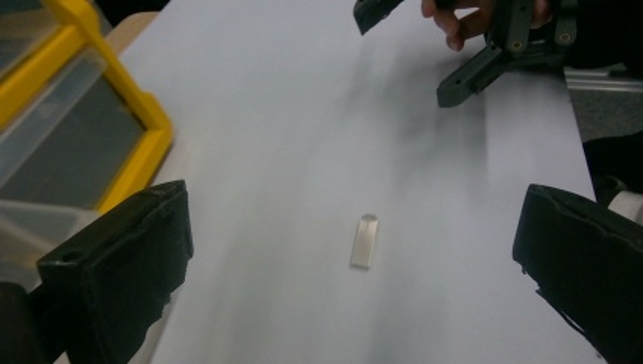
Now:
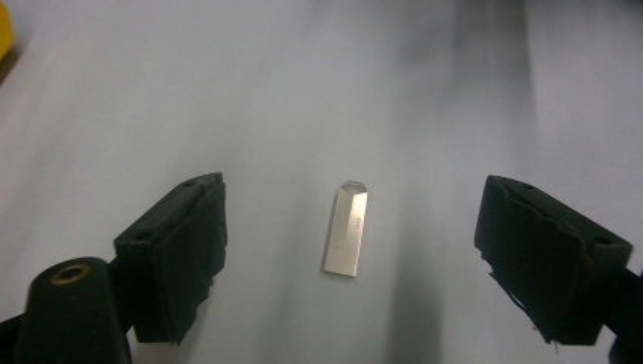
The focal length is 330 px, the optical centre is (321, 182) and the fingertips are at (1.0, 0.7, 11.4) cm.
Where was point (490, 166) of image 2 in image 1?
[457, 205]
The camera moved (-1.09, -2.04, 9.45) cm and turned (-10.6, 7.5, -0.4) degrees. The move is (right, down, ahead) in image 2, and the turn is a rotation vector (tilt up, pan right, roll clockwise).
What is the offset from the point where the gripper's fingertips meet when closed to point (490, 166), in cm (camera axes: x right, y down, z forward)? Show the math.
Same point in image 1: (457, 205)
Lens distortion: small
Without the rotation = (457, 205) rotated by (10.6, -7.5, 0.4) degrees = (409, 145)
Shift in x = 409 - 490 = -81 px
Pixels from centre = 409 - 321 = 88 px
Depth = (focal length * move right - pixels from centre * move ahead) / shift = (330 * (-1.09) - 88 * 9.45) / (-81) = (-359.7 - 831.6) / (-81) = -1191.3 / (-81) = 14.7 cm
Right of the camera = (x - centre x) * depth / focal length = (490 - 321) * 14.7 / 330 = 7.5 cm
Down from the camera = (y - centre y) * depth / focal length = (166 - 182) * 14.7 / 330 = -0.7 cm
Offset = (right, down, depth) - fingertips = (7.5, -0.7, 14.7) - (1.0, 0.7, 11.4) = (6.5, -1.4, 3.3) cm
Between the fingers? no
